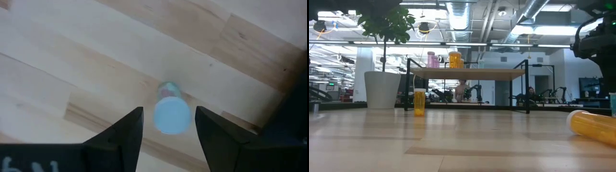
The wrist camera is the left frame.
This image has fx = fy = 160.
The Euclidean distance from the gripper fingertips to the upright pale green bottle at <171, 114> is 0.6cm.
